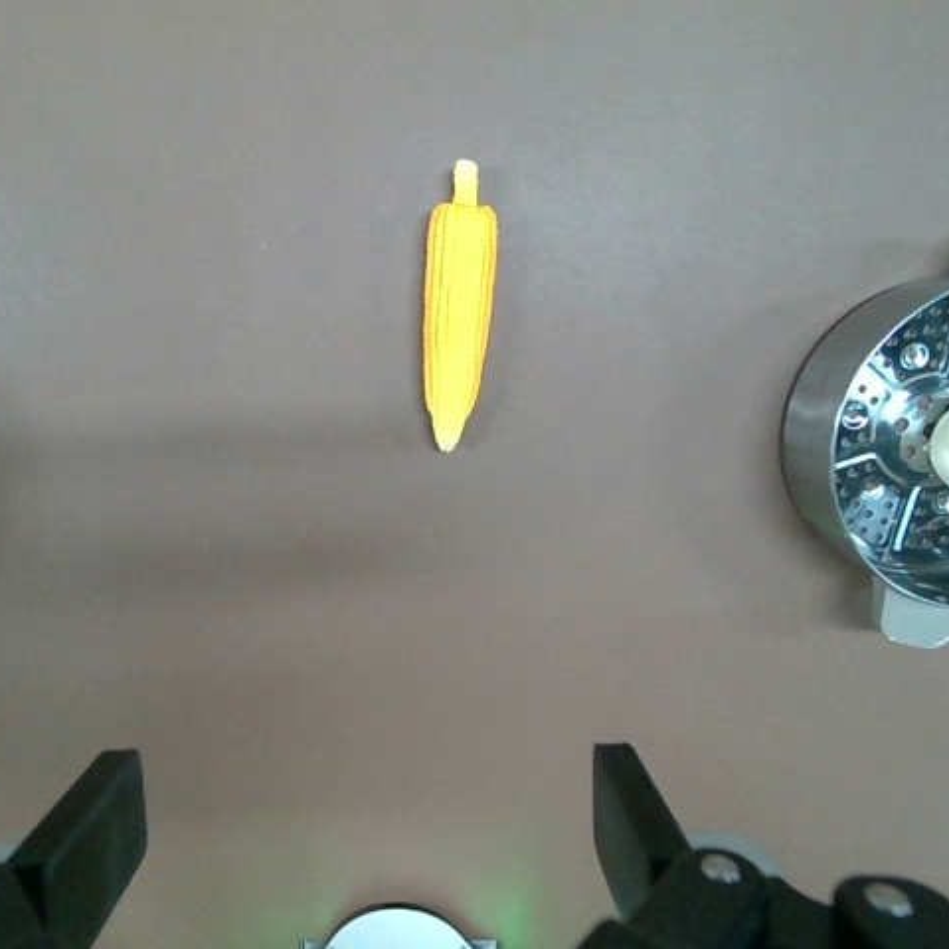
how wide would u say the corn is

4.7cm.

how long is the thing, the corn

20.8cm.

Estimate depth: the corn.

53.4cm.

